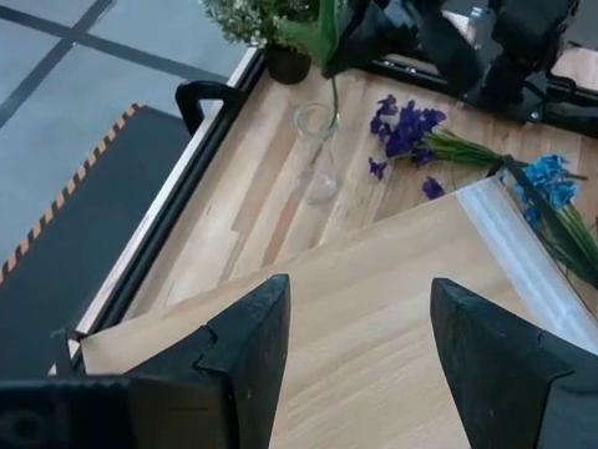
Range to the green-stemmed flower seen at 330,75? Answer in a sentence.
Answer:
The depth is 361 mm.
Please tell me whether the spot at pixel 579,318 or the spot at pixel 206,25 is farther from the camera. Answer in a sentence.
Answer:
It's the spot at pixel 206,25.
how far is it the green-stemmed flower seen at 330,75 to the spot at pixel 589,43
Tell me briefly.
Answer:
Somewhere around 2089 mm.
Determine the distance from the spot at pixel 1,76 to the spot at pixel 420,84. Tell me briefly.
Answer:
Somewhere around 1893 mm.
